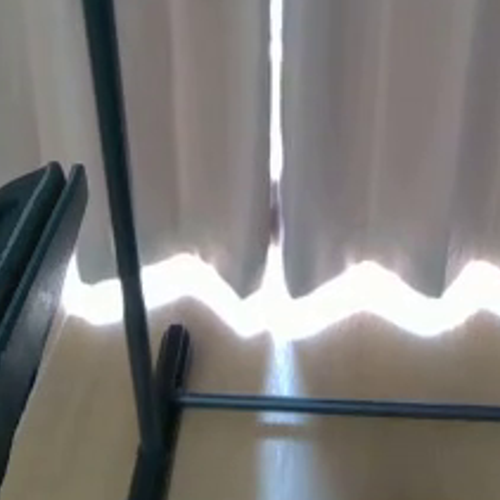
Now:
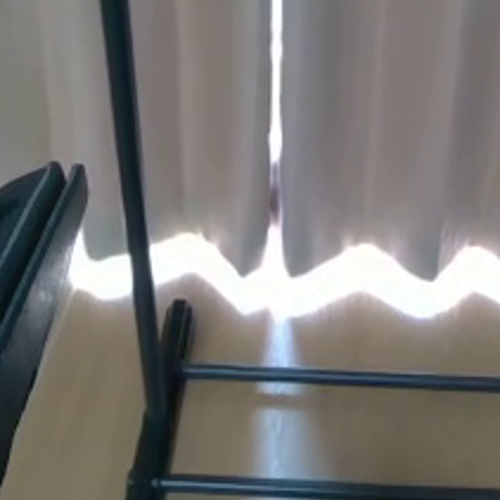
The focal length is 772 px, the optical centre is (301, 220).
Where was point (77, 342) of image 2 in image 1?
[67, 371]
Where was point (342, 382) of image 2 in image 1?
[345, 412]
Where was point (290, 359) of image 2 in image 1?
[291, 385]
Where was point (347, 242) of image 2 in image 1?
[349, 260]
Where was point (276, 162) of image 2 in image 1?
[276, 176]
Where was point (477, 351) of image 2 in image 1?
[485, 375]
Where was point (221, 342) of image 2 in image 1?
[219, 369]
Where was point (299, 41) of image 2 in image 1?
[297, 57]
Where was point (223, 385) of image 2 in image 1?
[222, 414]
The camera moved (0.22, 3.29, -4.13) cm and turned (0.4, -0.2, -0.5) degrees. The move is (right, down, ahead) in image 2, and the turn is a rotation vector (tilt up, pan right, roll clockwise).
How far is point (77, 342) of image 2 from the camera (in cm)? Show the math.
Same point in image 1: (67, 371)
Lens distortion: small
Corrected for the turn = (67, 371) rotated by (-0.4, 0.2, 0.5) degrees = (68, 374)
Disparity in y = 374 - 342 = 32 px
Pixels from centre = 374 - 220 = 154 px
Depth = (focal length * move down - pixels from centre * move ahead) / disparity = (772 * 3.29 - 154 * (-4.13)) / 32 = (2539.88 - (-636.02)) / 32 = 3175.9 / 32 = 99.2 cm
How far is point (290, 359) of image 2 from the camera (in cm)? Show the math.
Same point in image 1: (291, 385)
Lens distortion: small
Corrected for the turn = (291, 385) rotated by (-0.4, 0.2, 0.5) degrees = (292, 391)
Disparity in y = 391 - 359 = 32 px
Pixels from centre = 391 - 220 = 171 px
Depth = (focal length * move down - pixels from centre * move ahead) / disparity = (772 * 3.29 - 171 * (-4.13)) / 32 = (2539.88 - (-706.23)) / 32 = 3246.11 / 32 = 101.4 cm
